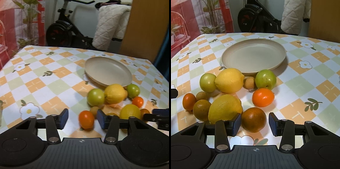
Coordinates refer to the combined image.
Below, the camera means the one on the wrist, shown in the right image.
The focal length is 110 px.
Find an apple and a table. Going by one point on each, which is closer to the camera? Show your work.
Apple: pixel (266, 79), depth: about 22.7 cm
Table: pixel (326, 77), depth: about 26.0 cm
Compare the depths: 22.7 < 26.0
Closer to the camera: apple
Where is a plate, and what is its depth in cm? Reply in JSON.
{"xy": [253, 55], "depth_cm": 34.7}
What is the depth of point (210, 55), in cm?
39.5
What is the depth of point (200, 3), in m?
0.690
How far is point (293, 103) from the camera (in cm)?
22.3
